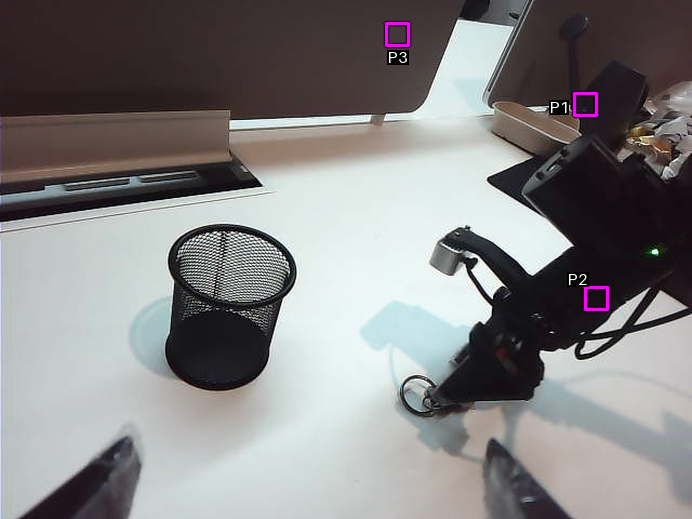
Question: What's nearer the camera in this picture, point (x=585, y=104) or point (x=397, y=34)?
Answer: point (x=397, y=34)

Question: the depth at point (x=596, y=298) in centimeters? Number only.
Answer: 35.4

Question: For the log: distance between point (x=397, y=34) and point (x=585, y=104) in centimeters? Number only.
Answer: 57.2

